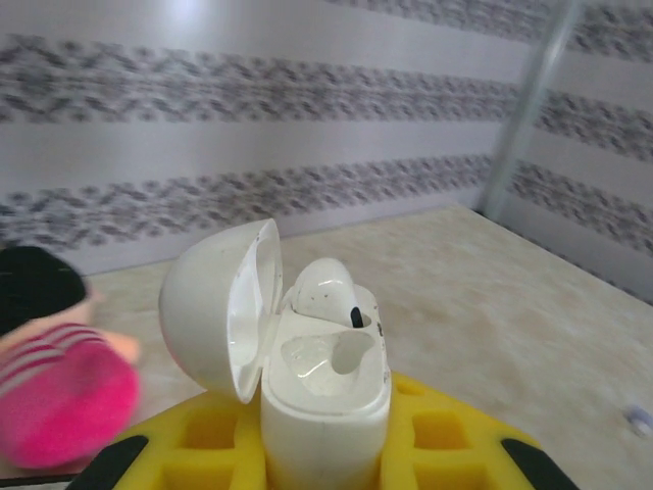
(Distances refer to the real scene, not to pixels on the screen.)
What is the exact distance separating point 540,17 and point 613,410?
62.7 cm

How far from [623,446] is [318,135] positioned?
0.465m

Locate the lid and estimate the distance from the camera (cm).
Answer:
(219, 307), 5.8 cm

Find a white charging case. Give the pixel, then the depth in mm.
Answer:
(327,409), 55 mm

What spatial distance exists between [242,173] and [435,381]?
32.3 centimetres

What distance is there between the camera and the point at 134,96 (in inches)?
15.21

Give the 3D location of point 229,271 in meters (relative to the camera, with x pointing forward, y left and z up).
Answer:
(0.064, 0.014, -0.004)

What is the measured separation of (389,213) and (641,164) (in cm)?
40.5

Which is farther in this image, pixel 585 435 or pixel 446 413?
pixel 585 435

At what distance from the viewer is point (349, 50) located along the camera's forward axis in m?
0.498

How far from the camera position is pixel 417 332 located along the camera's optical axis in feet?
1.478

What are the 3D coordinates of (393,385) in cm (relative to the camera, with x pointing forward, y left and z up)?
(7.7, -1.4, -2.6)

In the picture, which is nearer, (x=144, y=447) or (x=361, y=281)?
(x=144, y=447)

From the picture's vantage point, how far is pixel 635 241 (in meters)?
0.658

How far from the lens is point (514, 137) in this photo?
2.530 feet

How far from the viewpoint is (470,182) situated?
80.5 centimetres

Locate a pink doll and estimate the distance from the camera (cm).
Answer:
(51, 379), 25.2 cm

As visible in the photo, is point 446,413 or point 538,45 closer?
point 446,413

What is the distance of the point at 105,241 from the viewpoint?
0.439 meters

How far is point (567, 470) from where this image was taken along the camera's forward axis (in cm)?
32.8
